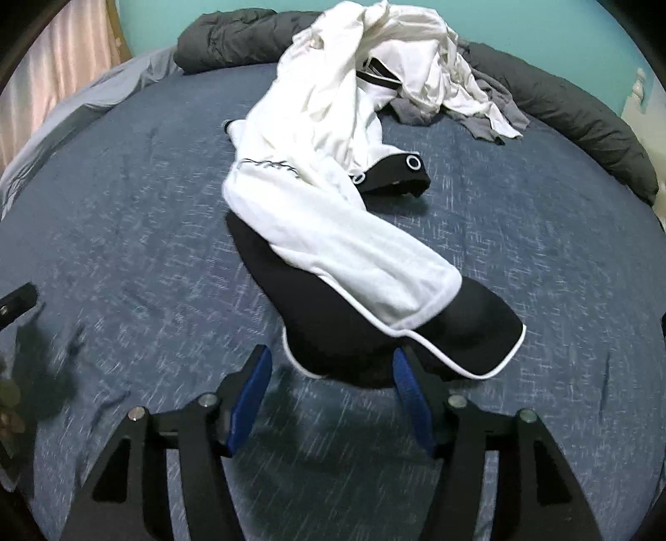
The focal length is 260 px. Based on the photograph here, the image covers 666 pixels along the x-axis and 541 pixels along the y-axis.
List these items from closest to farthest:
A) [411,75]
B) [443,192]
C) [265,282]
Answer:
[265,282] < [443,192] < [411,75]

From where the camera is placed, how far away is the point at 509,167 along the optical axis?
10.15 inches

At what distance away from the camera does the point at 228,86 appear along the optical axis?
0.43 meters

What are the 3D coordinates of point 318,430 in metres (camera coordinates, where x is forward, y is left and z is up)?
(0.116, 0.007, -0.074)

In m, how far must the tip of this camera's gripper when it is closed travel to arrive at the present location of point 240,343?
0.06

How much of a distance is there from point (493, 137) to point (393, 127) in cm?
17.4

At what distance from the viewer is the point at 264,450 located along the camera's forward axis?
109 mm

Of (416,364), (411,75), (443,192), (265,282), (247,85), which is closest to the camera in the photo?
(416,364)

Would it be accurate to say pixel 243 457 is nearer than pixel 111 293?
Yes

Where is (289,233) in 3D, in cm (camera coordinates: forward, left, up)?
(14.0, 2.4, 2.8)

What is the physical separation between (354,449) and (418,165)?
6.72 inches

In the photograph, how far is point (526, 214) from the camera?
20.9 cm

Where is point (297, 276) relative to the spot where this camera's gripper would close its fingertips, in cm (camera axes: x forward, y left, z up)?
(1.1, 2.0, 4.1)

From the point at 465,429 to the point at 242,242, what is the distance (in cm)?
16.0

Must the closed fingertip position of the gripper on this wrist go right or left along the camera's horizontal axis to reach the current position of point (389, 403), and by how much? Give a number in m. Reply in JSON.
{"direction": "right", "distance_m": 0.030}

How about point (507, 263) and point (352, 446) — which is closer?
point (352, 446)

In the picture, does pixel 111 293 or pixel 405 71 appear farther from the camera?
pixel 405 71

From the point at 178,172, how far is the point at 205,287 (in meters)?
0.18

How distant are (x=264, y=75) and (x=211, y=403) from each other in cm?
68.3

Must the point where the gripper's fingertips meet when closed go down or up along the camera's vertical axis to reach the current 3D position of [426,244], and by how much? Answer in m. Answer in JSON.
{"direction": "up", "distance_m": 0.065}

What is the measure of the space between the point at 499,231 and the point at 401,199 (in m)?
0.10

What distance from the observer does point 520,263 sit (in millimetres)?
174

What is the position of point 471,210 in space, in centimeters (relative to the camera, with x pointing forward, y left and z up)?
(20.3, -12.7, 6.7)

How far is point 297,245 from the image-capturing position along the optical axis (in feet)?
0.46

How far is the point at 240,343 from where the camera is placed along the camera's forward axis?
141 mm

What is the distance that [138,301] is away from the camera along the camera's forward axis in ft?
0.51

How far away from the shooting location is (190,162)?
0.25 meters
